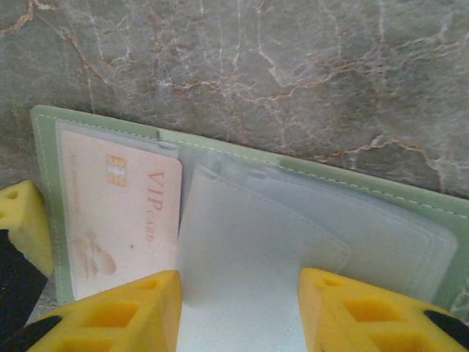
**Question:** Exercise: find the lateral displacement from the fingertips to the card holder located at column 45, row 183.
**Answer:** left: 3.3 in

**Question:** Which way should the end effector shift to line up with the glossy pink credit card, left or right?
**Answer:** left

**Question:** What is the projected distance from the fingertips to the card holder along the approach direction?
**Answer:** roughly 1.6 in

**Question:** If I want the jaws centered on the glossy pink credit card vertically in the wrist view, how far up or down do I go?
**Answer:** up: 0.3 in

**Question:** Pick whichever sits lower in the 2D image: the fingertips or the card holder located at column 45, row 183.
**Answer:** the fingertips

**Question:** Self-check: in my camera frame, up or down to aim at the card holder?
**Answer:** up

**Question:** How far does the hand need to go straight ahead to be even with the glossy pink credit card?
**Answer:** roughly 1.1 in

